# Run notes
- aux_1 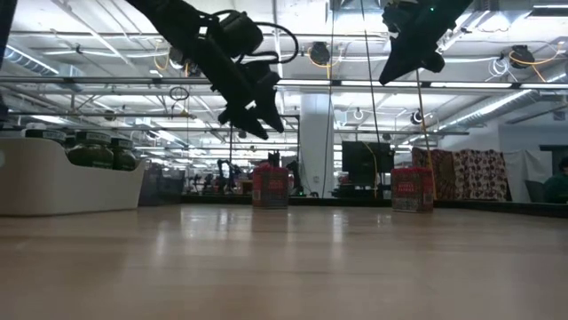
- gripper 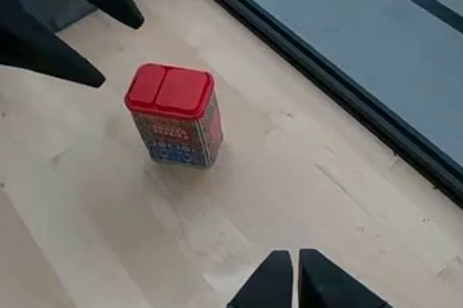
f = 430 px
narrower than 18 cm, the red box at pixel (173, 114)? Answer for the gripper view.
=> Yep.
